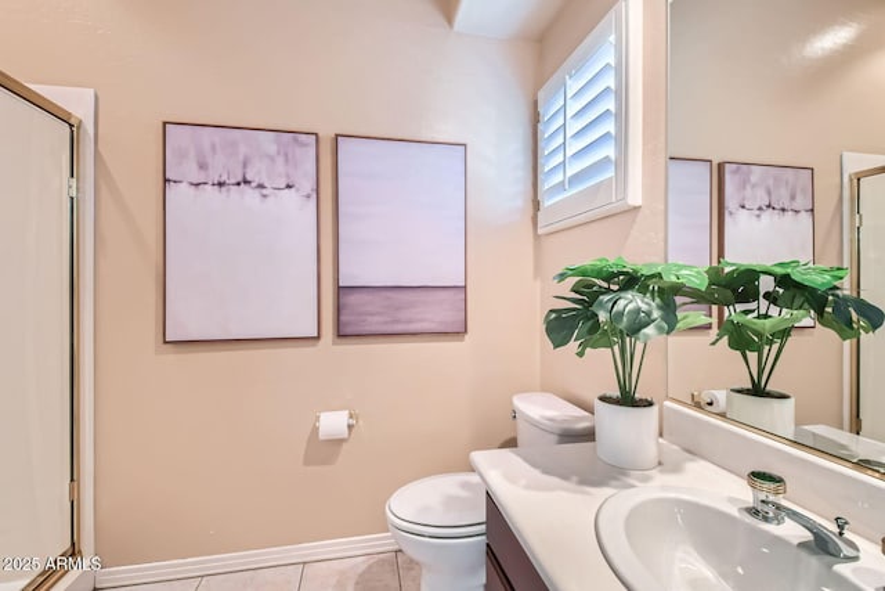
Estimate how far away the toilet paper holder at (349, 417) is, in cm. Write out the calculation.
Edges: (316, 416), (357, 418)
Actual span ≈ 18.7 cm
Span in pixels = √((357 − 316)² + (418 − 416)²) = 41 px
Focal length ≈ 380 px
Depth = focal length × actual span / span in pixels = 380 × 18.7 / 41 = 173.3 cm
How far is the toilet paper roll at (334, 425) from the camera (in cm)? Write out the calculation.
Edges: (315, 425), (351, 425)
Actual span ≈ 15.6 cm
Span in pixels = 351 − 315 = 36 px
Depth = focal length × actual span / span in pixels = 380 × 15.6 / 36 = 164.7 cm
